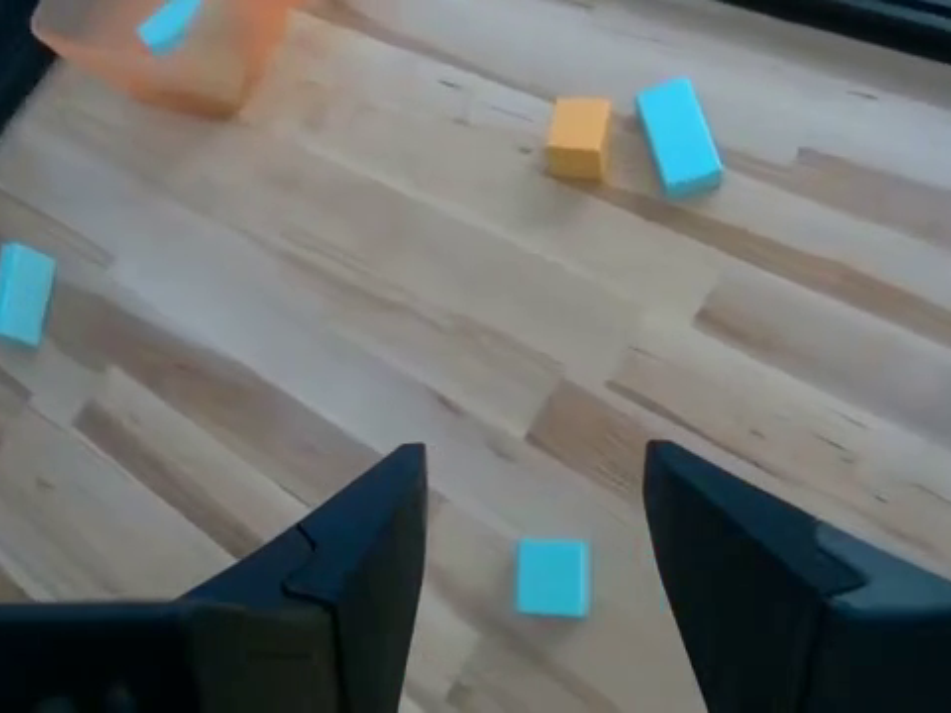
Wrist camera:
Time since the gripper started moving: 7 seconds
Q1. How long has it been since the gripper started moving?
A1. 7 seconds

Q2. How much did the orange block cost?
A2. I can't tell its price from the photo.

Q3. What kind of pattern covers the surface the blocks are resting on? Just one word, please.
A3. Woodgrain

Q4. Is the teal block at pixel x=678, y=135 beyond where the jaws end up after a 41 cm advance along their pointing direction?
A4. no

Q5. How far sideways, vertically and forward or back is the orange block at pixel x=579, y=139 from the tool tip?
A5. 4.0 cm right / 4.6 cm up / 25.6 cm forward

Q6. does the gripper need to shift left to line up with the teal block at pixel x=678, y=135
A6. no

Q7. Check the wrist cam and decide if the hand goes up or down to aim at the teal block at pixel x=678, y=135.
A7. up

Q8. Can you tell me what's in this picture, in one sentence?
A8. A dark two-fingered gripper hovers over a surface scattered with bright blue blocks and an orange block, with a see-through orange container in the top left corner.

